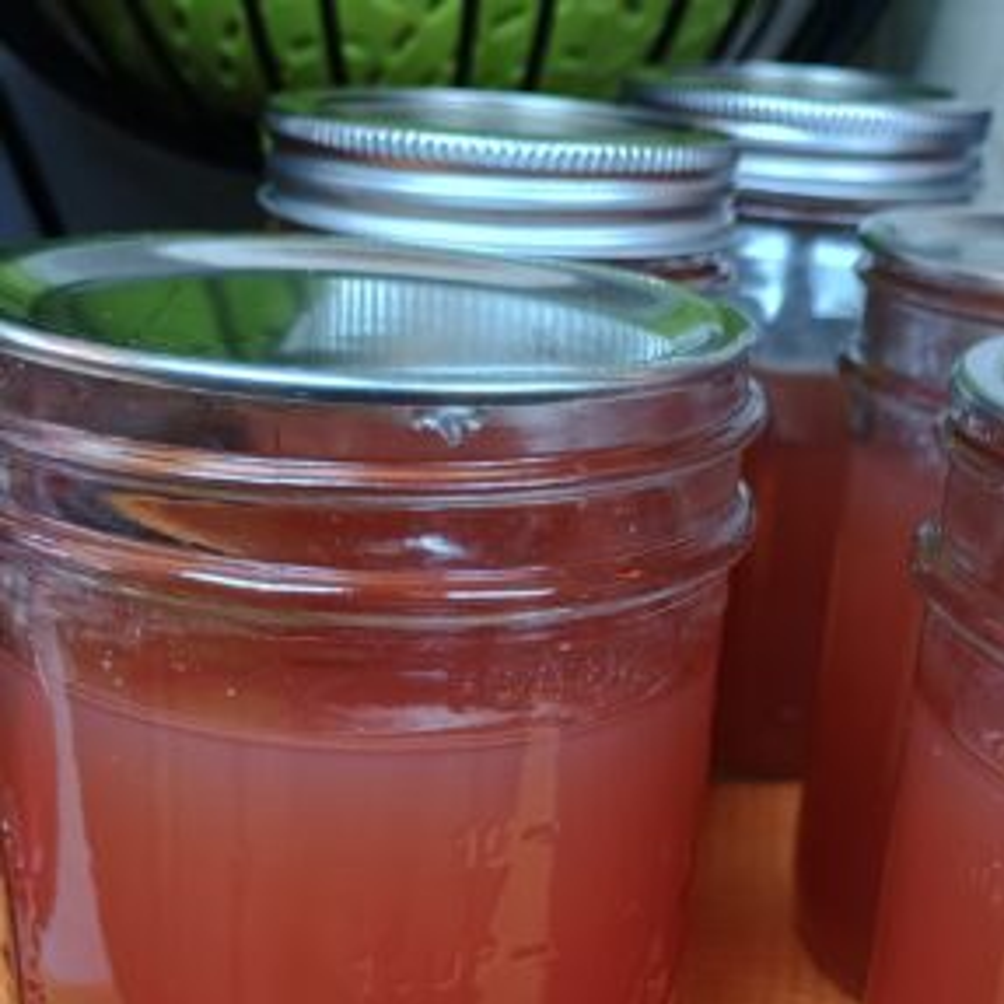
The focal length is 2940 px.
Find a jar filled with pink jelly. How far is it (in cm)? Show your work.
Position in the image: (802, 337)
Edge pixels: (760, 771), (830, 71)
Apparent span = √((830 − 760)² + (771 − 71)²) = 703 px
Actual span ≈ 14.4 cm
Distance = focal length × actual span ÷ apparent span = 2940 × 14.4 ÷ 703 = 60.2 cm
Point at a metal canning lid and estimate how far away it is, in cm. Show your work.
Position in the image: (495, 173)
Edge pixels: (267, 152), (729, 194)
Apparent span = √((729 − 267)² + (194 − 152)²) = 464 px
Actual span ≈ 8.4 cm
Distance = focal length × actual span ÷ apparent span = 2940 × 8.4 ÷ 464 = 53.2 cm
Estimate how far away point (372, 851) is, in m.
0.414
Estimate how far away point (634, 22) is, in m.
0.636
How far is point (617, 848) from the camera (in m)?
0.435
